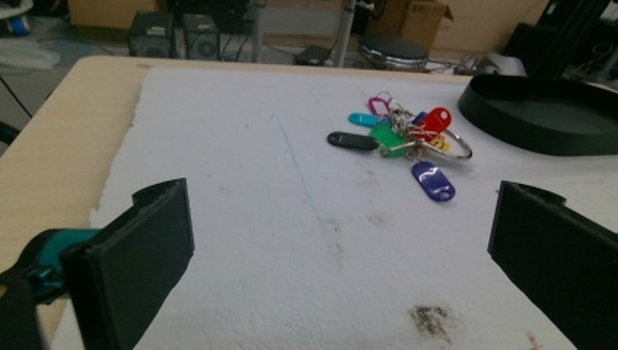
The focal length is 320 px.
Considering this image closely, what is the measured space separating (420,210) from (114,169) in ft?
0.750

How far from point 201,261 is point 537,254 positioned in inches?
6.21

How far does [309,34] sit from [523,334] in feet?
6.677

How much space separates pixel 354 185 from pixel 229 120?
139 millimetres

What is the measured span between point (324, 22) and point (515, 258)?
6.930 feet

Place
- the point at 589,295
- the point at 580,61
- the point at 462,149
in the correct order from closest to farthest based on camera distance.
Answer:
the point at 589,295 → the point at 462,149 → the point at 580,61

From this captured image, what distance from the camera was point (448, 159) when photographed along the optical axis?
306 millimetres

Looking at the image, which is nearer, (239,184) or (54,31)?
(239,184)

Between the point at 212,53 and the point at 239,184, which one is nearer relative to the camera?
the point at 239,184

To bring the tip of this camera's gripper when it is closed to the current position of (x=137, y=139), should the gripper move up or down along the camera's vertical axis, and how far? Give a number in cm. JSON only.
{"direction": "up", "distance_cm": 3.7}

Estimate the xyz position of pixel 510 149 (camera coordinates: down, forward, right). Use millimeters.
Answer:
(-28, 345, 221)

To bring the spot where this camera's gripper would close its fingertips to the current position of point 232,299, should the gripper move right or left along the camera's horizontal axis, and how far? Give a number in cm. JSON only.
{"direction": "left", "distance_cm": 5.0}

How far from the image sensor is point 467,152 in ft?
1.062

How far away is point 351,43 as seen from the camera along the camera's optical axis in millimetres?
2738

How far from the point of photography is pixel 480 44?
2.919 metres

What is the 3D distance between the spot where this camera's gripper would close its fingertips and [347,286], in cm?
8.8

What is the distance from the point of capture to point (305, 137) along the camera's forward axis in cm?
30.0

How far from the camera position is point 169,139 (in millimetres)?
267

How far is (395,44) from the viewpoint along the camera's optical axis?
1420 millimetres

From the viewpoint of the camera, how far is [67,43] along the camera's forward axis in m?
2.076

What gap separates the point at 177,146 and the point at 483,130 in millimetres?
331

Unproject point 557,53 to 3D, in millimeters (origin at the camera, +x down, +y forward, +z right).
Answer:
(-895, 2305, 1824)

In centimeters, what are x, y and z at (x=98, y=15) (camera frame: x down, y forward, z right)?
(-101.7, 199.6, -134.2)

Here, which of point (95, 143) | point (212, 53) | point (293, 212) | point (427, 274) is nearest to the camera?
point (427, 274)

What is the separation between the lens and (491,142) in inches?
13.81

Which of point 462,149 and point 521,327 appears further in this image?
point 462,149

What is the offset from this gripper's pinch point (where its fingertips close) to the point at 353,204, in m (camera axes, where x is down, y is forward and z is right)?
(0.015, 0.122, 0.023)
